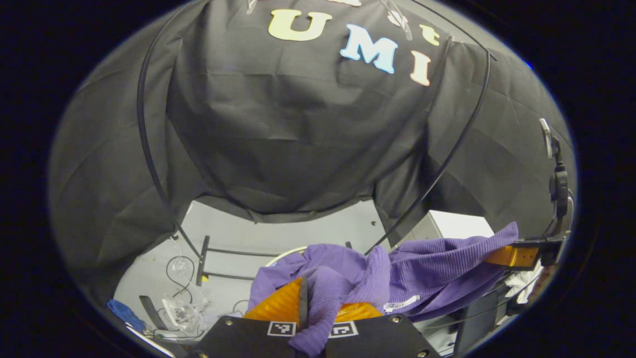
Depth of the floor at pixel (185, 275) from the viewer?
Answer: approximately 55.7 centimeters
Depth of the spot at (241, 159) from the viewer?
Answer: approximately 94.3 centimeters
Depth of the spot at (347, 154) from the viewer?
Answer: approximately 104.5 centimeters
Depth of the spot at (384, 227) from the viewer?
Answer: approximately 123.8 centimeters
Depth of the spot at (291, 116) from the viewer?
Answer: approximately 86.8 centimeters
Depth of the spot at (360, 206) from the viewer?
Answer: approximately 138.4 centimeters
